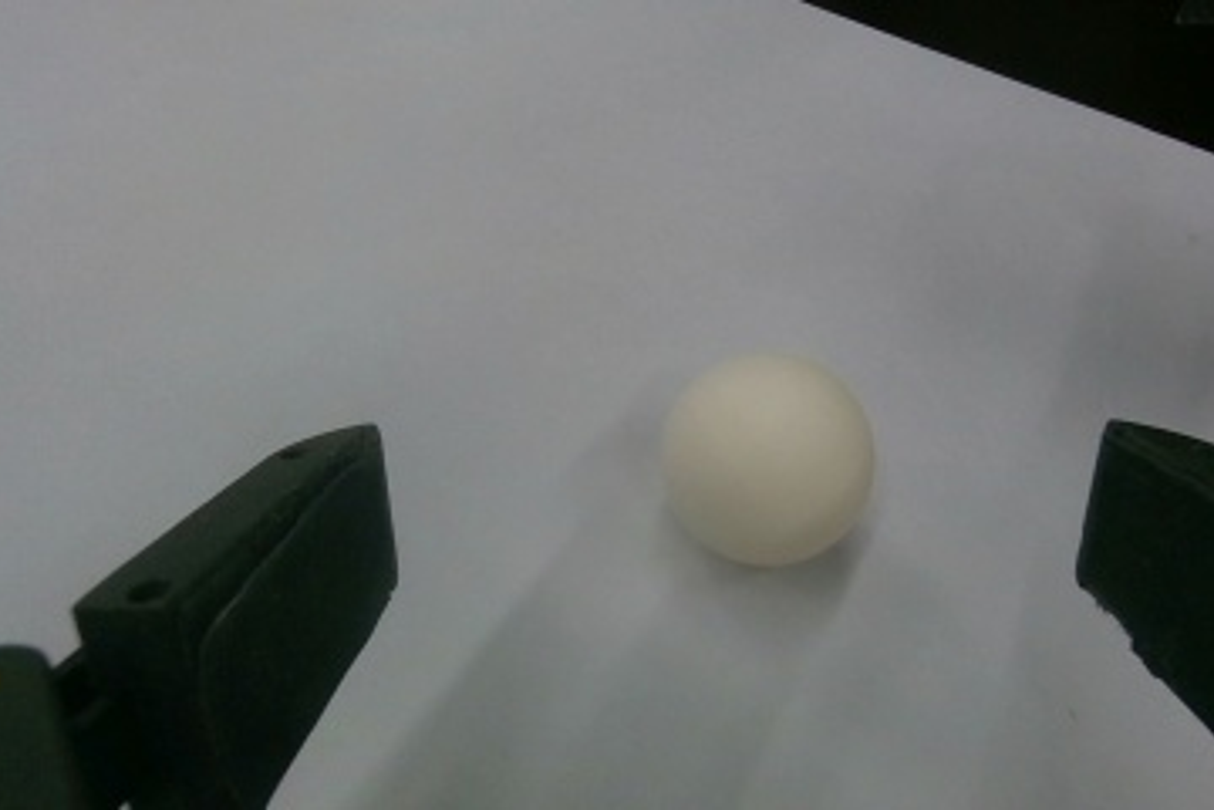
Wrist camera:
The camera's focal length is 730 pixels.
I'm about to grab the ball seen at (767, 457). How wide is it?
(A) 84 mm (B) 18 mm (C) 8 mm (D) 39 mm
D
